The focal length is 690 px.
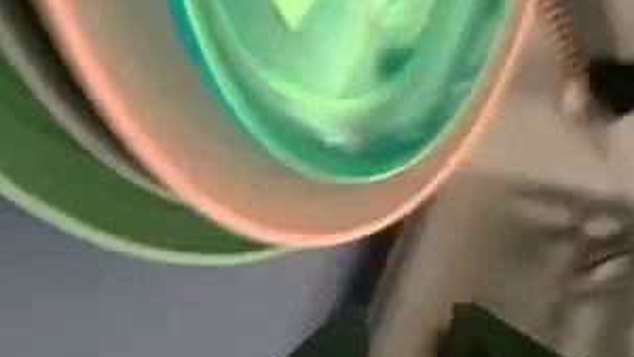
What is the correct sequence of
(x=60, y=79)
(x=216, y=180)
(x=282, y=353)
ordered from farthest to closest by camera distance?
(x=282, y=353)
(x=216, y=180)
(x=60, y=79)

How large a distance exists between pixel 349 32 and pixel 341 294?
0.15 m

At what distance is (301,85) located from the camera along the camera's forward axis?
166 millimetres

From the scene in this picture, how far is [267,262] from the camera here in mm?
255

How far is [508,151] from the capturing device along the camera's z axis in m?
2.41

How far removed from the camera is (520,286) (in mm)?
2777

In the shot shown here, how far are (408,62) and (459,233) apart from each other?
2128 mm

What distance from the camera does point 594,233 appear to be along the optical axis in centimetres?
253.0

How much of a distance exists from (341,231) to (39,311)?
85 millimetres

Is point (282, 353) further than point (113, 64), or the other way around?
point (282, 353)

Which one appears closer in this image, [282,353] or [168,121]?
[168,121]

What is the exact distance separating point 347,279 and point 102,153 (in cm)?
18.8

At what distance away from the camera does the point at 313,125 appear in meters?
0.17

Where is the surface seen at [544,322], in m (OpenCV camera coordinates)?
(0.862, 0.545, 2.534)

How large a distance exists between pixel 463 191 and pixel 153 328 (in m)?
2.08

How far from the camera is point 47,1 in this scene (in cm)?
10.6

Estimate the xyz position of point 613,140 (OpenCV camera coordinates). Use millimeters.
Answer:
(1428, -181, 3244)

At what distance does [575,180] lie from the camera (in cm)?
298.9

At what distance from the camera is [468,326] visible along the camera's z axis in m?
0.09

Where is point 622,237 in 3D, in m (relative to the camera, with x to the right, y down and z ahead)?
(1.099, 0.214, 2.409)

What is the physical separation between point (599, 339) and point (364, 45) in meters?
2.31

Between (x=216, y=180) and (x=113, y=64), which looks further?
(x=216, y=180)

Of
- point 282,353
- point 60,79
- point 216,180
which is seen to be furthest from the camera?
point 282,353
